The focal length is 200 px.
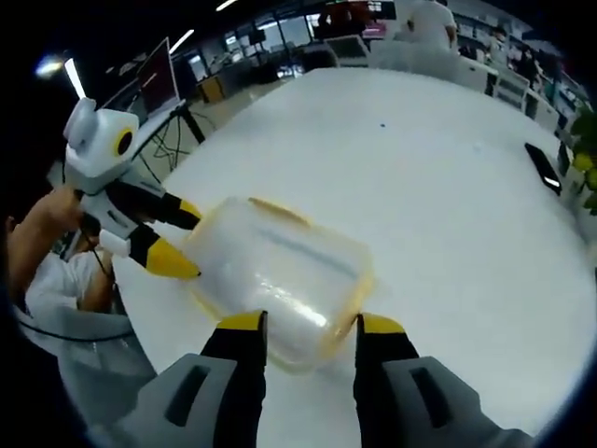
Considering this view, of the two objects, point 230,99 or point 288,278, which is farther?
point 230,99

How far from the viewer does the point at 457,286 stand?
16.0 cm

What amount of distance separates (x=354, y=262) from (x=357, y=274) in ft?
0.044

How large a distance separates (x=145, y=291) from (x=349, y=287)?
34.2 cm

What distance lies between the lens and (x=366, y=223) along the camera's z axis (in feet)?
0.754

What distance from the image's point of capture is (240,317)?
0.307ft

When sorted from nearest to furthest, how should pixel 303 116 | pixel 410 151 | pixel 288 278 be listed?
pixel 288 278
pixel 410 151
pixel 303 116

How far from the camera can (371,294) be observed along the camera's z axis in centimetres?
18.4

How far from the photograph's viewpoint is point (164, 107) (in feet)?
1.453

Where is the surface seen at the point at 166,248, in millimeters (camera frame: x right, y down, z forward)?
(-115, 18, 134)

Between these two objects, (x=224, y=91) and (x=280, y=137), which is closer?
(x=280, y=137)

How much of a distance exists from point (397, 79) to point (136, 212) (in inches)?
32.49

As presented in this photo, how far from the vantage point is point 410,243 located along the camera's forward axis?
0.663 feet

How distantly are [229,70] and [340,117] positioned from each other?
4.597 m

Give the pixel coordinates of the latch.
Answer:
[270,207]

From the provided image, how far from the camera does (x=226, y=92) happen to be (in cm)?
343.2

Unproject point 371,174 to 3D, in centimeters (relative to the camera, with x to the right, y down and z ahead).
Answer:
(9.6, -7.8, 27.2)

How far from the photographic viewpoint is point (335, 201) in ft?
0.849
